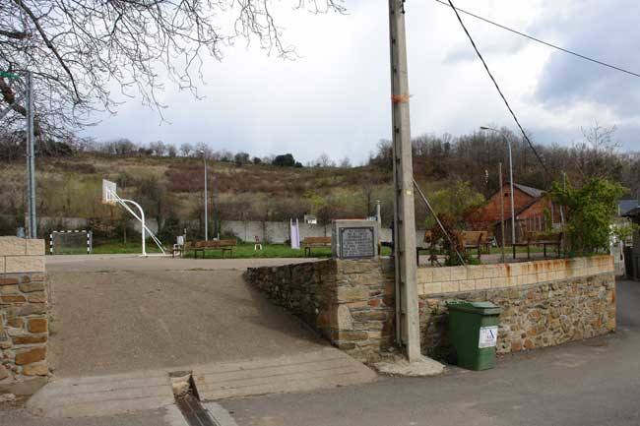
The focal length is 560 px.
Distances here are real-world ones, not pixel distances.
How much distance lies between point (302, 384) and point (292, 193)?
6564 centimetres

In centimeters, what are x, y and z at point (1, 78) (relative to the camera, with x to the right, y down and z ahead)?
(-490, -208, 865)

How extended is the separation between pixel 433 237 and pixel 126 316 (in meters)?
5.52

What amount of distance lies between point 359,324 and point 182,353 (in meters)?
2.68

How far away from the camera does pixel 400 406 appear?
6508mm

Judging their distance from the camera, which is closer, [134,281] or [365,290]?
[365,290]

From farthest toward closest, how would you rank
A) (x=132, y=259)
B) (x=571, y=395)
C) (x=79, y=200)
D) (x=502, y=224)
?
(x=79, y=200) → (x=132, y=259) → (x=502, y=224) → (x=571, y=395)

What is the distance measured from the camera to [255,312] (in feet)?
31.8

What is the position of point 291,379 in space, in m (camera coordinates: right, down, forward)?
(-0.37, 2.17, 7.32)

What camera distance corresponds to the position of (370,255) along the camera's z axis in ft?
29.1

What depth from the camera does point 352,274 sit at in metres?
8.66

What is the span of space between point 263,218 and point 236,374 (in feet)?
142

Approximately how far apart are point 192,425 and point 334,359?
111 inches

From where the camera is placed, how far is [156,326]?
8.58 m

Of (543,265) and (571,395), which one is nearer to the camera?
(571,395)

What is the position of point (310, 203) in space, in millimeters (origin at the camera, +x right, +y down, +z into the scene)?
(-902, -950, 54188)

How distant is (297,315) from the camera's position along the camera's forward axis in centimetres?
973

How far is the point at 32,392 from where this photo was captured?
641 centimetres

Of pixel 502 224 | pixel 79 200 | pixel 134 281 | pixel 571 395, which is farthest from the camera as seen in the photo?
pixel 79 200

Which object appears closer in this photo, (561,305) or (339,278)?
(339,278)

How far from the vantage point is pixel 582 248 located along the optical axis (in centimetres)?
1374

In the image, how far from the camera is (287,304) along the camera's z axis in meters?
10.1

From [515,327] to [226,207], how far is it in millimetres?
42901
